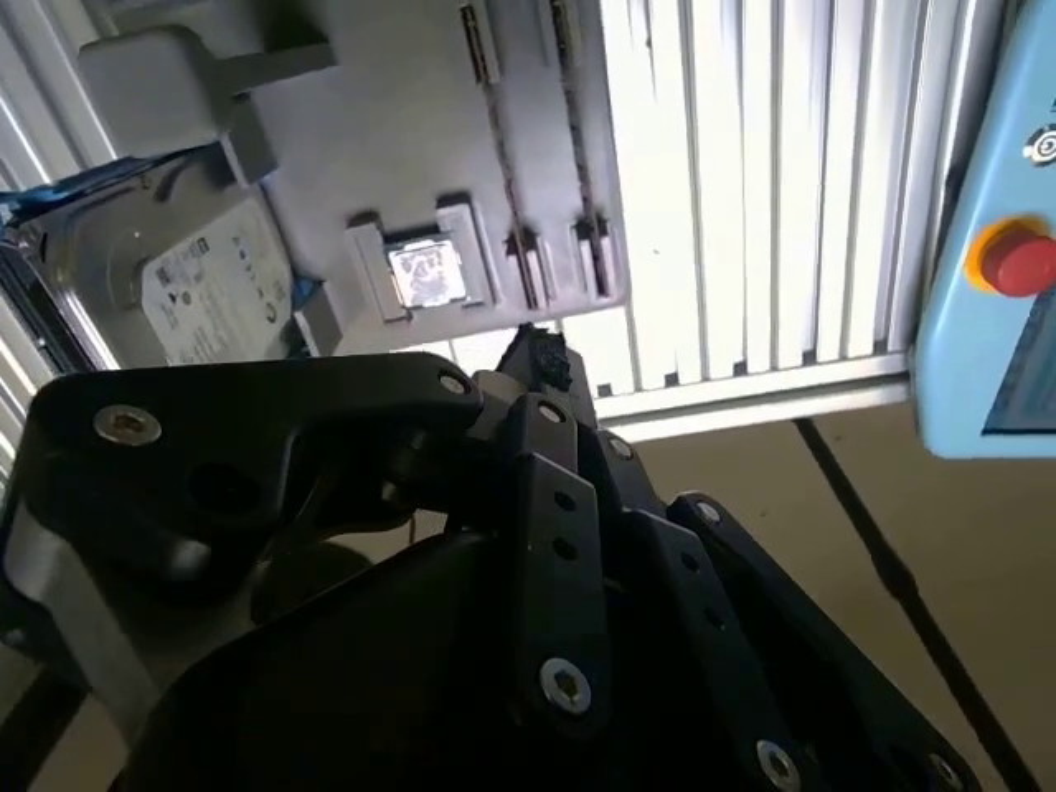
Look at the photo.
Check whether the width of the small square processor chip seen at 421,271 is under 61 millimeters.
Yes
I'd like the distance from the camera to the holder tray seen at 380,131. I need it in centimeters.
30.7 centimeters
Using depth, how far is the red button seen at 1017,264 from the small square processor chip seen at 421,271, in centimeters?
27.8 centimeters
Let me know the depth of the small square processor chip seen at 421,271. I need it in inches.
13.0 inches
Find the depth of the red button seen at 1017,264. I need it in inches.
11.5 inches
